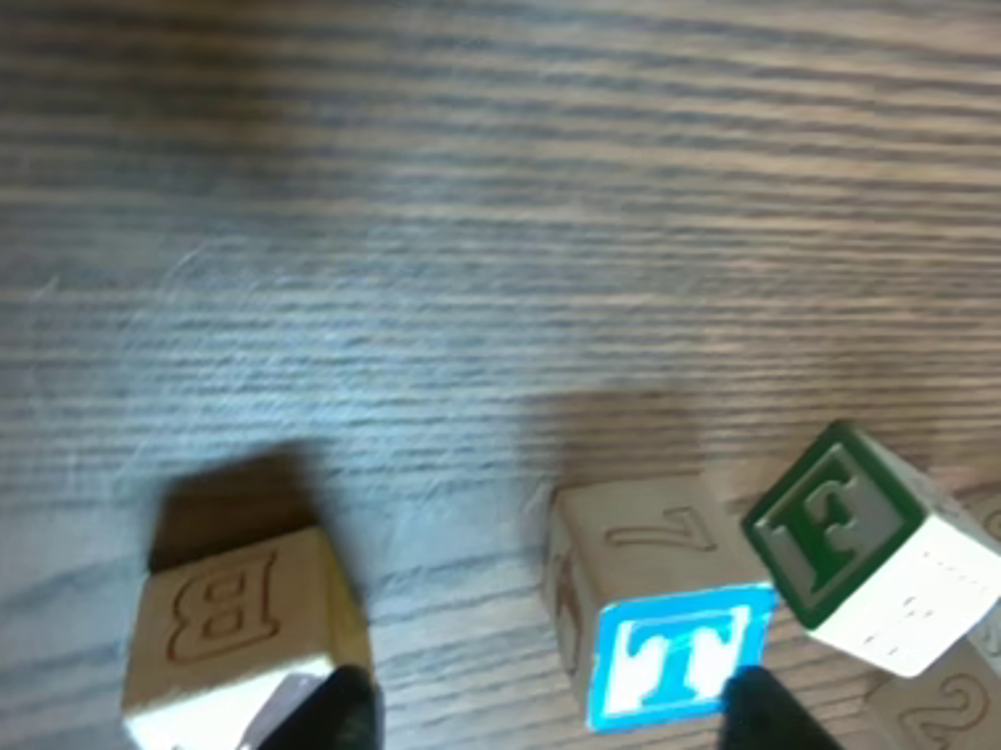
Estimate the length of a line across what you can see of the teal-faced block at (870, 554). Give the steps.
Physical size ≈ 4.2 cm
Edges: (788, 472), (956, 640)
Apparent size = sqrt((956 - 788)^2 + (640 - 472)^2) = 238 px
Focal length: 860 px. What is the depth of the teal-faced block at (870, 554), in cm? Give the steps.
Distance = focal length * physical size / apparent size = 860 * 4.2 / 238 = 15.2 cm
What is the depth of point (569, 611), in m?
0.15
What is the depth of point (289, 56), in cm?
10.7
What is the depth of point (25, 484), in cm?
12.9
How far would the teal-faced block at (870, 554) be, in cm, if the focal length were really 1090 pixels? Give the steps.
Distance = focal length * physical size / apparent size = 1090 * 4.2 / 238 = 19.2 cm
